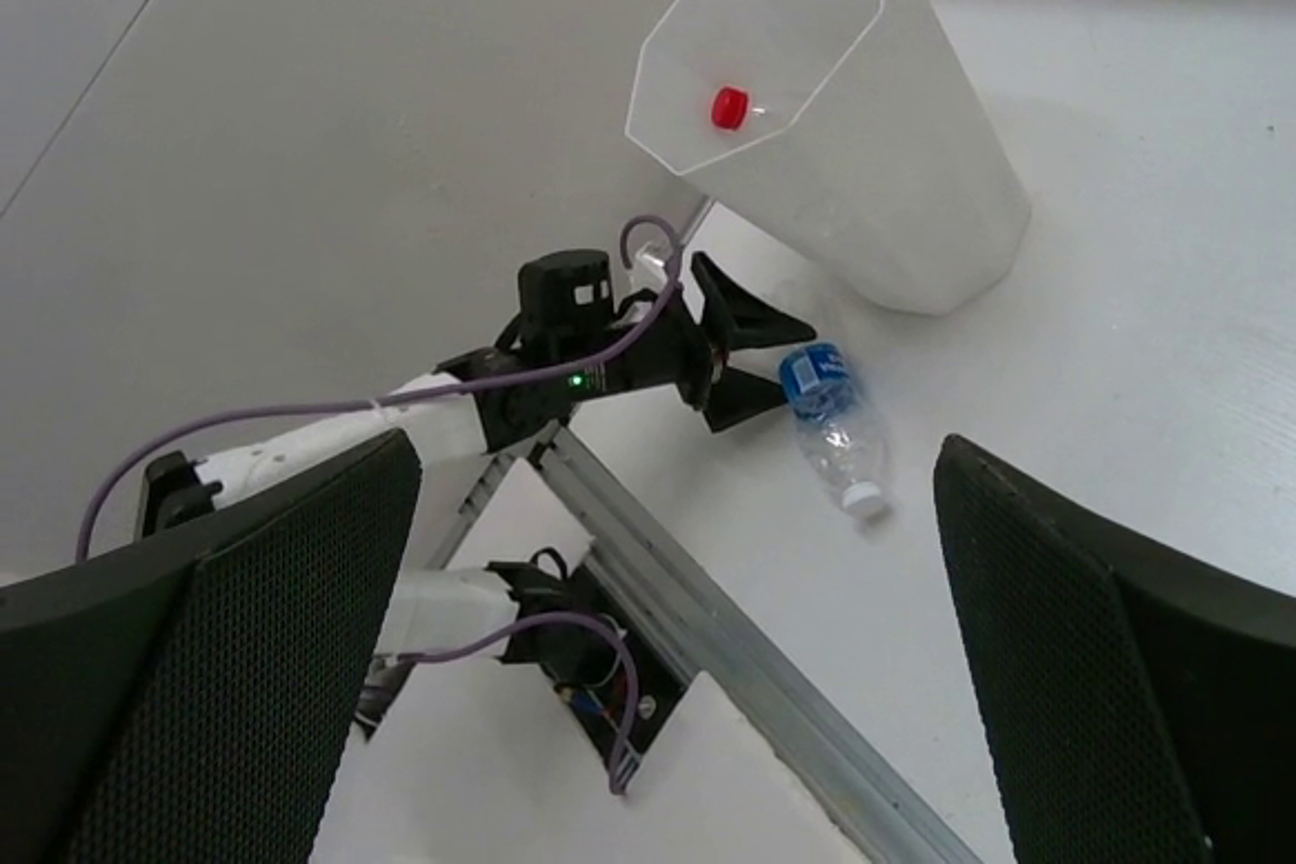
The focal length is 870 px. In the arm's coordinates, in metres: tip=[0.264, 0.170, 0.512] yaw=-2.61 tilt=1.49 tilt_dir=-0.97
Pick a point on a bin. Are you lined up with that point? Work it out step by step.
Bin: pixel (890, 132)
Where the gripper would land if lowered straight down: (1270, 761)
Error right in the image ≈ -0.069 m
Error up in the image ≈ 0.349 m
Image right, in the arm's axes = (cos(yaw), sin(yaw)) = (cos(-2.61), sin(-2.61)) = (-0.862, -0.507)
Image up, in the arm's axes = (-sin(yaw), cos(yaw)) = (0.507, -0.862)
Move = error right × image right + error up × image up = -0.069 × (-0.862, -0.507) + 0.349 × (0.507, -0.862) = (0.236, -0.266) m
Target = tip + move = (0.264, 0.170) + (0.236, -0.266) = (0.500, -0.096) m
Distance to move = √(0.236² + (-0.266)²) = 0.356 m
Lined up (within 0.02 m)? 0.356 ≥ 0.02, so no
